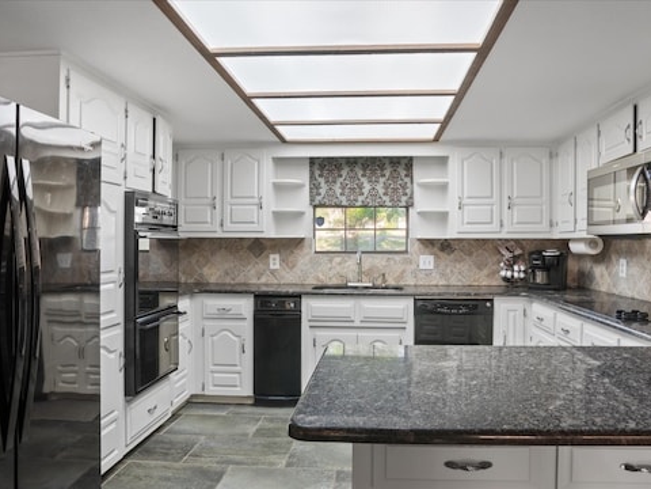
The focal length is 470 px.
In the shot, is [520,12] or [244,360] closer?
[520,12]

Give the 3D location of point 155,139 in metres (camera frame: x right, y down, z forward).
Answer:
(-1.12, -0.69, 3.18)

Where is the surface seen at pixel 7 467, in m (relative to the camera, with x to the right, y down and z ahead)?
(-1.02, 0.72, 1.58)

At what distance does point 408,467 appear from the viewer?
107cm

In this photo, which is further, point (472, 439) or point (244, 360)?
point (244, 360)

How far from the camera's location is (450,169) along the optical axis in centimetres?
404

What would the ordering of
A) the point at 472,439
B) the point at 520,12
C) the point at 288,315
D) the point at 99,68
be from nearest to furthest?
the point at 472,439, the point at 520,12, the point at 99,68, the point at 288,315

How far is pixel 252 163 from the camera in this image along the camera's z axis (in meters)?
4.15

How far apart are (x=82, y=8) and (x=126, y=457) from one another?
242cm

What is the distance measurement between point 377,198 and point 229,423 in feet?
7.36

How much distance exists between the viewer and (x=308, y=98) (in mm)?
2778

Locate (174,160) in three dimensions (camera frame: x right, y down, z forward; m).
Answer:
(-1.32, -0.73, 4.22)

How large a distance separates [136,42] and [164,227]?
1283 millimetres

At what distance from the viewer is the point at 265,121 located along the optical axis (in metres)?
3.37

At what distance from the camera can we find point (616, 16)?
5.80ft

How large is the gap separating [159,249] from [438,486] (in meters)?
2.52

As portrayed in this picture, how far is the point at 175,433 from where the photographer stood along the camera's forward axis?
129 inches

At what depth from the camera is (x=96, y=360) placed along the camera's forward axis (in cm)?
211

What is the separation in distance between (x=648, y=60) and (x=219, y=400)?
12.1ft

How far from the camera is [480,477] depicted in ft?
3.46

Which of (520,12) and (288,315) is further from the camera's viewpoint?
(288,315)

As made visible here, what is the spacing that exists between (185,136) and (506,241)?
2.98 meters

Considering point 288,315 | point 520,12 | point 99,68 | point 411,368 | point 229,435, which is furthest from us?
point 288,315
